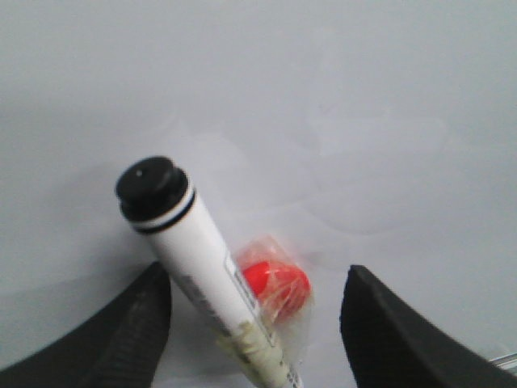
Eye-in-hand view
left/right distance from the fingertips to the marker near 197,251 1.4cm to the left.
